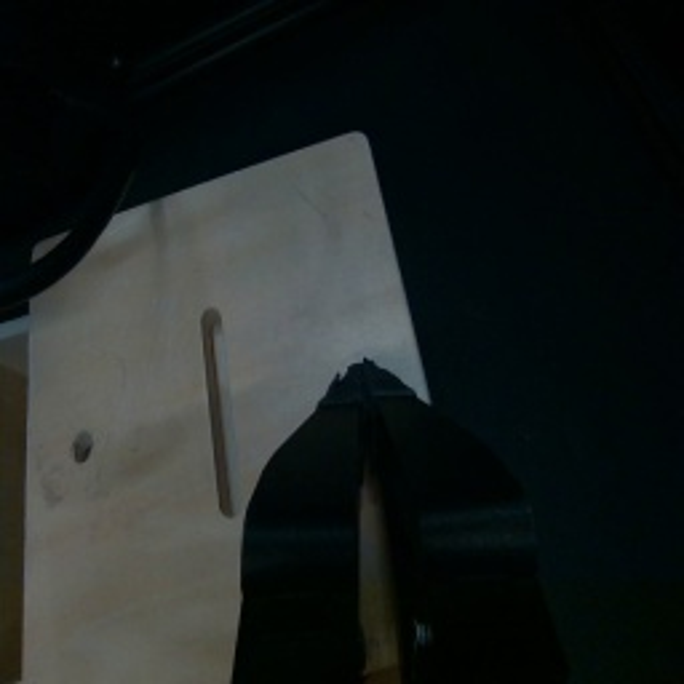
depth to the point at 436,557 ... 2.9 in
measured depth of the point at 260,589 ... 2.8 in
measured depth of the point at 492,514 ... 2.9 in
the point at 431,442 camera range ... 3.8 in
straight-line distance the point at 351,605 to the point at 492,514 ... 1.1 in
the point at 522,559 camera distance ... 2.8 in
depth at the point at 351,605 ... 2.8 in
